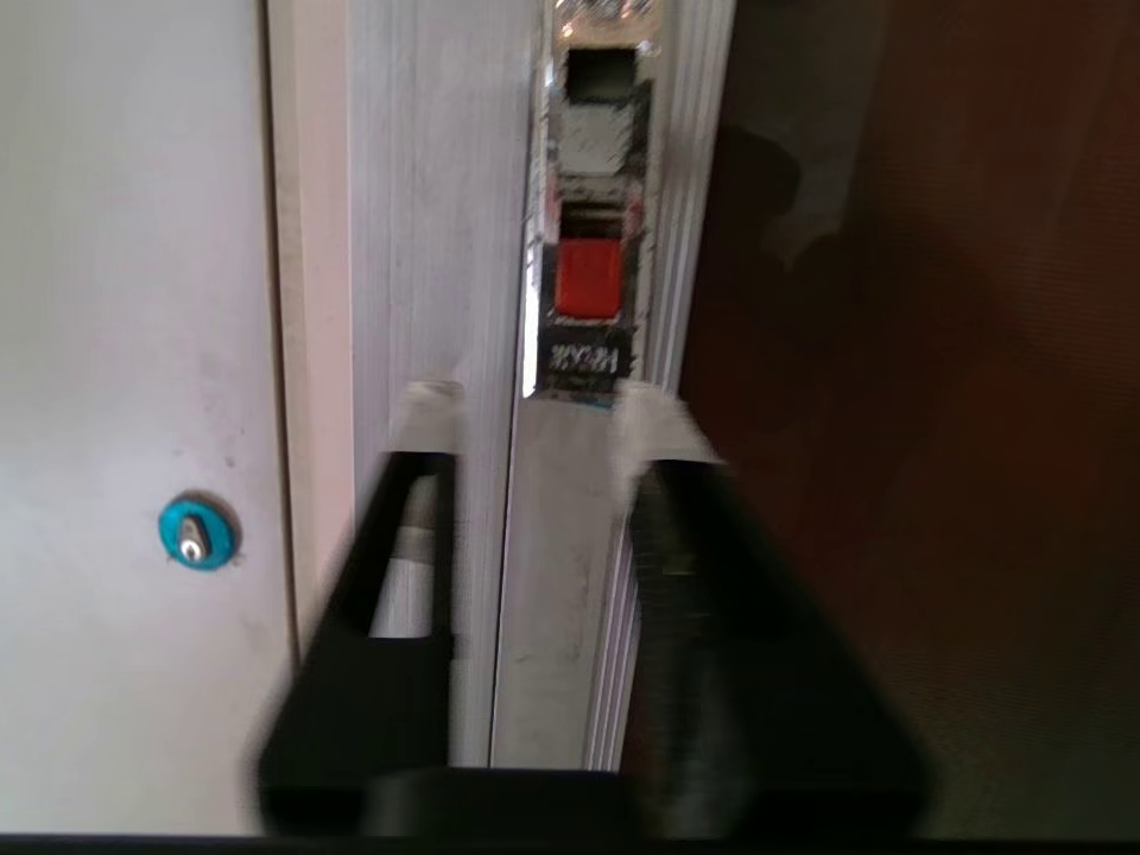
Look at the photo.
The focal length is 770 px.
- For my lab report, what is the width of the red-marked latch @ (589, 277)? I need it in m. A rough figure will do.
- 0.01m
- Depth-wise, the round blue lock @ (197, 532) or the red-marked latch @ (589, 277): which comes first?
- The red-marked latch
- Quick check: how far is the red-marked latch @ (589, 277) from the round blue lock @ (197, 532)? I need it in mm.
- 389mm
